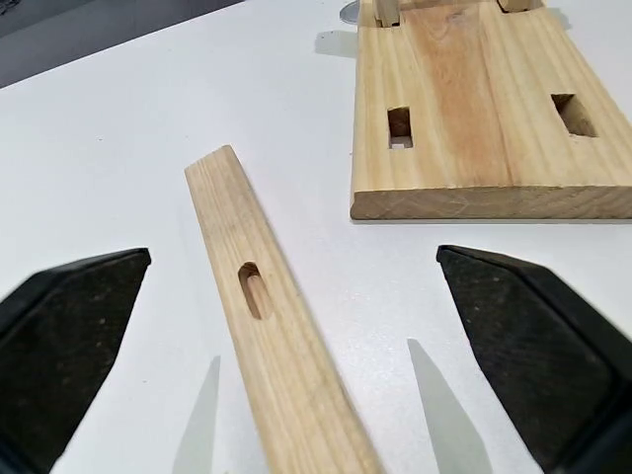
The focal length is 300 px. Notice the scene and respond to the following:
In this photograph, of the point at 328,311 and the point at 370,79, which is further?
the point at 370,79

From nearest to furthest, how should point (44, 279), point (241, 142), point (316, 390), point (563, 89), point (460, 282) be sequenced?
point (44, 279) < point (460, 282) < point (316, 390) < point (563, 89) < point (241, 142)

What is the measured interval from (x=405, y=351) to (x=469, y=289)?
66 mm

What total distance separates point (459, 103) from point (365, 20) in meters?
0.138

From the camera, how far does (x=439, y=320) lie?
0.463 feet

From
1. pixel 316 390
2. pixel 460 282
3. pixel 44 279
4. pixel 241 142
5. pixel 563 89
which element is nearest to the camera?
pixel 44 279

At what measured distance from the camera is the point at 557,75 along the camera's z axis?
0.604ft

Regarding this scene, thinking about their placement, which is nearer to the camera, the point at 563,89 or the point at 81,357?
the point at 81,357

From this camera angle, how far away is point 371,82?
209 mm

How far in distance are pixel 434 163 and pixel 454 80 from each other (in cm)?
7.7

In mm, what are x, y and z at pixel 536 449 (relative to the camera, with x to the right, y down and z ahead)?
(46, 42, 61)

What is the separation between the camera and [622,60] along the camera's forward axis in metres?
0.216

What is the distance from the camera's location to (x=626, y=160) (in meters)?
0.143

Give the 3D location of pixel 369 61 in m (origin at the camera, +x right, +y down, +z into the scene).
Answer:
(0.044, -0.137, 0.223)

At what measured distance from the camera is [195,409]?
139 mm

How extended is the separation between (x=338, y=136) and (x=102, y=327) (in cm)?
19.6

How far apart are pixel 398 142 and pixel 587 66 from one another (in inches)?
5.00

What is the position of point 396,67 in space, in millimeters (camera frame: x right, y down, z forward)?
(62, -127, 214)

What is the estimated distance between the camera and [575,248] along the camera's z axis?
0.146m

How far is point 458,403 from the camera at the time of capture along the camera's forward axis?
0.123 m

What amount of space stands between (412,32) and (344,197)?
15.4 centimetres

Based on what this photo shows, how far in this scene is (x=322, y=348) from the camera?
129 mm

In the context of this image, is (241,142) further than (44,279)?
Yes
